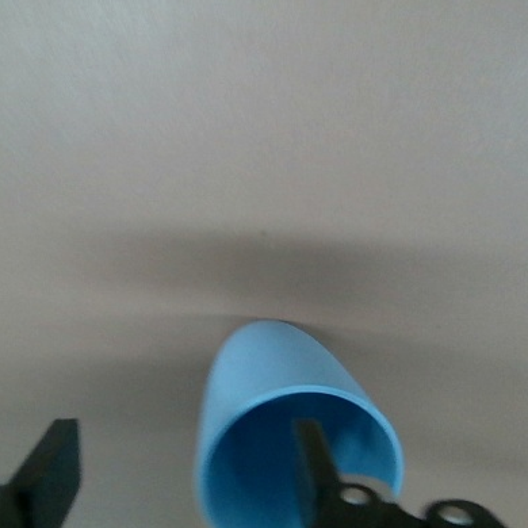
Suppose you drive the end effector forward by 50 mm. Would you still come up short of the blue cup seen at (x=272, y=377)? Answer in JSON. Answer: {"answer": false}
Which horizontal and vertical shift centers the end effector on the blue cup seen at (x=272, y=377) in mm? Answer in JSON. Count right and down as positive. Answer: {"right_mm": 30, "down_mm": -13}
